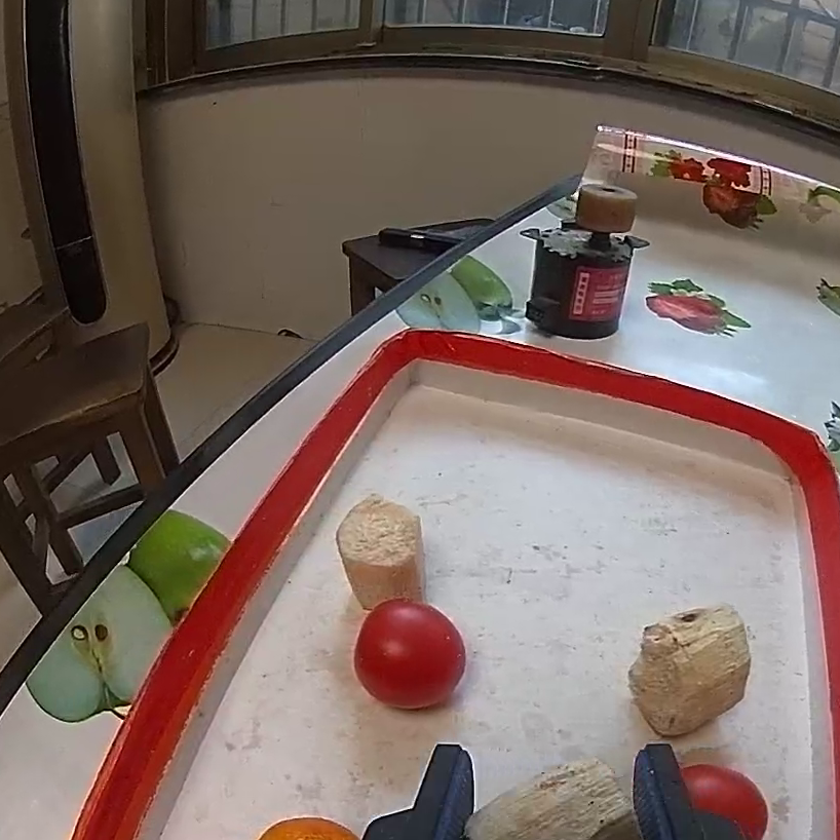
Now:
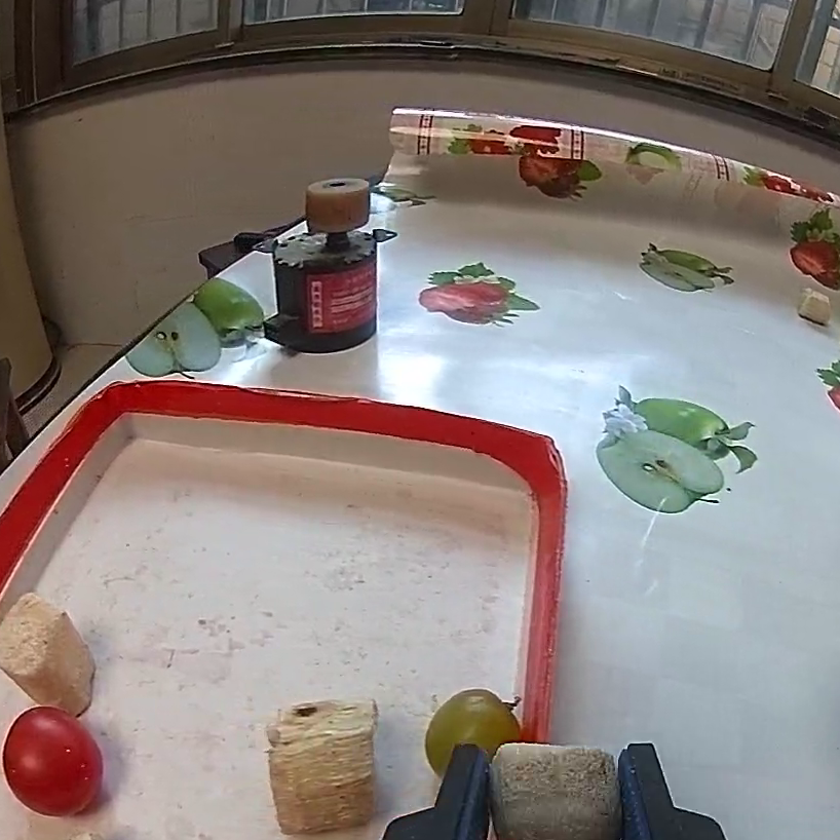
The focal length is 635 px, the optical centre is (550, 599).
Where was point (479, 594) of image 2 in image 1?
[766, 551]
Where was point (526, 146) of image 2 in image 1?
[720, 177]
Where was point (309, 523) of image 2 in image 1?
[617, 478]
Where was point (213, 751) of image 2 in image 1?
[565, 657]
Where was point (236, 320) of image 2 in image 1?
[490, 297]
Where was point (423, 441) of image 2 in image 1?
[710, 423]
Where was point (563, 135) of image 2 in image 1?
[753, 170]
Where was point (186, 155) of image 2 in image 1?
[324, 148]
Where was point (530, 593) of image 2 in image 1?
[810, 555]
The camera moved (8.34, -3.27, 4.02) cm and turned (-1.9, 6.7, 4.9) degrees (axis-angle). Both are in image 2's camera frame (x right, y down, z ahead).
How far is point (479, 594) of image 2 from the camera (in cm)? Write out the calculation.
In image 1: (766, 551)
Lens distortion: too large to triangulate
Depth: about 22.3 cm
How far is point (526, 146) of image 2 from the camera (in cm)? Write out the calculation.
In image 1: (720, 177)
Lens distortion: too large to triangulate
Depth: about 41.1 cm
